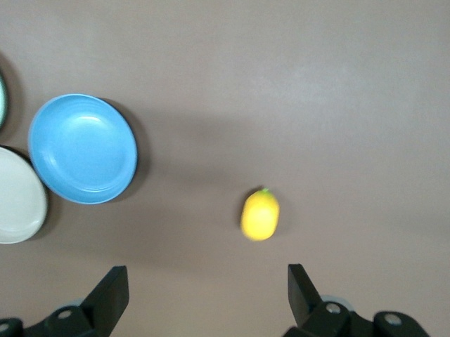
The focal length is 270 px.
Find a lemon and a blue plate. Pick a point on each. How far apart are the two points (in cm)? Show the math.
Lemon: at (260, 215), depth ≈ 43.2 cm
Blue plate: at (82, 149), depth ≈ 50.0 cm
Gap in the image plane ≈ 33.8 cm
Depth gap = 50.0 − 43.2 = 6.8 cm
Straight-line distance = √(gap in the image plane² + depth gap²) = √(33.8² + 6.8²) = 34.5 cm
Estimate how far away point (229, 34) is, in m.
0.434
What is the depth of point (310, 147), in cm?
46.1
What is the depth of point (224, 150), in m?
0.478
